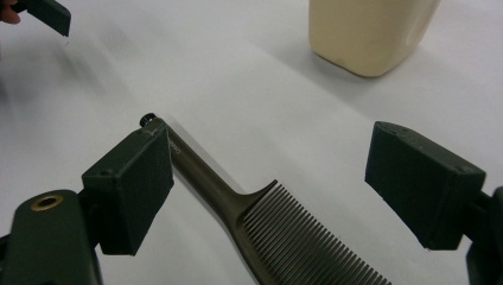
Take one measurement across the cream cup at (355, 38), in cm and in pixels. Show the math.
Actual size ≈ 9.4 cm
Opposite edges: (309, 38), (421, 38)
Size in pixels = 421 − 309 = 112 px
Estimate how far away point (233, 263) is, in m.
0.16
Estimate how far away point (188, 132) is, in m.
0.22
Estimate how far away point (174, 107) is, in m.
0.24
